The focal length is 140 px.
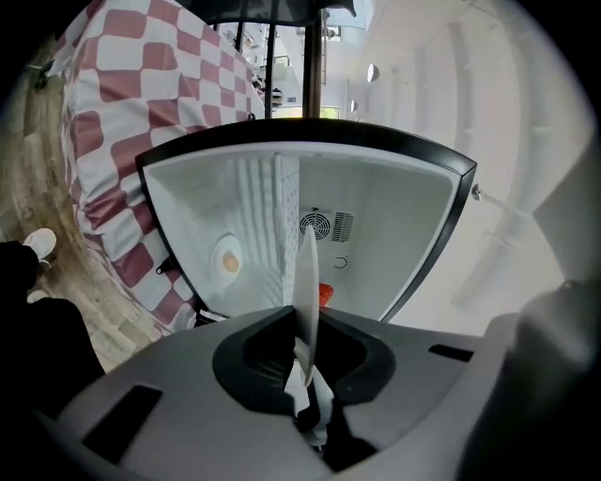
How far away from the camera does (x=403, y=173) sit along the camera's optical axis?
0.619 ft

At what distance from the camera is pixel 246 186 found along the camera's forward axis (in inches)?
13.71

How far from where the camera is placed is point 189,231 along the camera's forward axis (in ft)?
0.819

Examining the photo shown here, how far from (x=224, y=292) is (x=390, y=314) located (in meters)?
0.420

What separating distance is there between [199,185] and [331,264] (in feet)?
1.374

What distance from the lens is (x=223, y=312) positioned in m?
0.333

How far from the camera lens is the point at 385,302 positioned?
219mm

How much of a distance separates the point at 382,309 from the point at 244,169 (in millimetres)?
437

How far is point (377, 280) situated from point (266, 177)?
0.347 meters

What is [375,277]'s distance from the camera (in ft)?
0.893

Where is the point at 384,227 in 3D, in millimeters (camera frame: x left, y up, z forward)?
(-165, 23, 253)

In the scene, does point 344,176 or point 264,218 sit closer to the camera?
point 344,176

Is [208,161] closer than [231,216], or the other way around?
[208,161]

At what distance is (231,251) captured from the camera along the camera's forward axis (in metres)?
0.382

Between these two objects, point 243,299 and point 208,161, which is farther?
point 243,299

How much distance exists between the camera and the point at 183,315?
0.927 ft

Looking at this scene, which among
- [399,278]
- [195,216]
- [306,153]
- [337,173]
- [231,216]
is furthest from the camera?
[231,216]

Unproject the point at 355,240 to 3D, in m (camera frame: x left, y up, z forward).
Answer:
(-0.156, -0.002, 0.386)

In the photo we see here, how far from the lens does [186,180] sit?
0.218 metres

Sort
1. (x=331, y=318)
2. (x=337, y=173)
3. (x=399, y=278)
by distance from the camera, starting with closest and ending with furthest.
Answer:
1. (x=331, y=318)
2. (x=399, y=278)
3. (x=337, y=173)

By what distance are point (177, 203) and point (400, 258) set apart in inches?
15.65

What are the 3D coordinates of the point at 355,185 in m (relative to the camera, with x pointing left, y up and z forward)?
(-0.130, 0.127, 0.309)

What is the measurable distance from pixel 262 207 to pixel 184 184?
199mm
